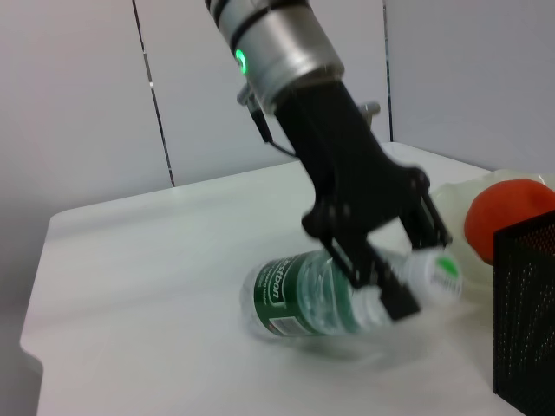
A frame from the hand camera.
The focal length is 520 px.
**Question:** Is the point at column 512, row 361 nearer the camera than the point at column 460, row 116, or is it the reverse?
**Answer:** the point at column 512, row 361

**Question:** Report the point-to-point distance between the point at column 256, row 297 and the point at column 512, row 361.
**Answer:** ~167 millimeters

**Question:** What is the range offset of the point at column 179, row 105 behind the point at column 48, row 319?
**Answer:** ~347 millimeters

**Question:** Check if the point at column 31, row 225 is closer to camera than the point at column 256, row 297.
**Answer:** no

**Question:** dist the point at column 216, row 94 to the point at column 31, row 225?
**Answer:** ~356 millimeters

